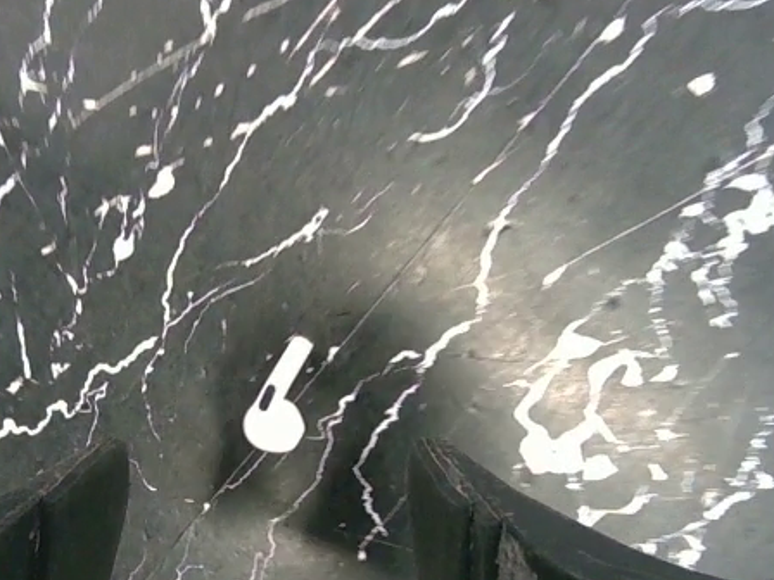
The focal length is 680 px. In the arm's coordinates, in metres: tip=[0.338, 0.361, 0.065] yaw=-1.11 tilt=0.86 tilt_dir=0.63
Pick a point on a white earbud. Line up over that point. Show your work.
White earbud: at (273, 423)
Going straight down, the gripper lands at: (298, 428)
Gap right in the picture ≈ -0.006 m
Gap up in the picture ≈ 0.002 m
Picture right, in the arm's axes = (cos(yaw), sin(yaw)) = (cos(-1.11), sin(-1.11)) = (0.445, -0.896)
Picture up, in the arm's axes = (-sin(yaw), cos(yaw)) = (0.896, 0.445)
Move = gap right × picture right + gap up × picture up = -0.006 × (0.445, -0.896) + 0.002 × (0.896, 0.445) = (-0.001, 0.006) m
Goal = tip + move = (0.338, 0.361) + (-0.001, 0.006) = (0.337, 0.367) m
Distance to move = √((-0.001)² + 0.006²) = 0.006 m
Lined up before the move (within 0.02 m)? 0.006 < 0.02, so yes
